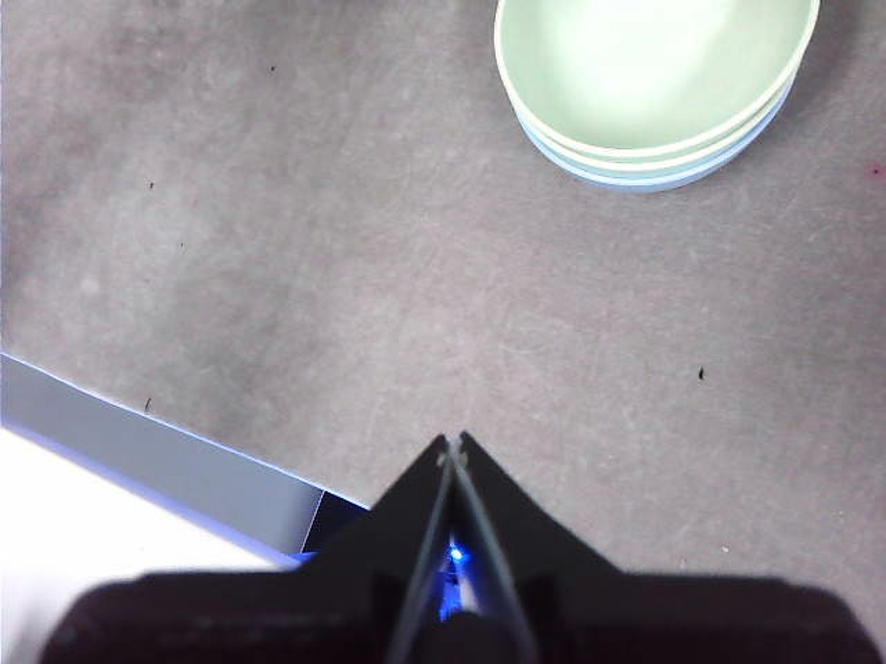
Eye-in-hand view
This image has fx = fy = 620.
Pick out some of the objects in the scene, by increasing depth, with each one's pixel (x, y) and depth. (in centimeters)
light green bowl: [647, 166]; 28.3 cm
blue bowl: [690, 173]; 29.7 cm
light green bowl: [608, 79]; 36.2 cm

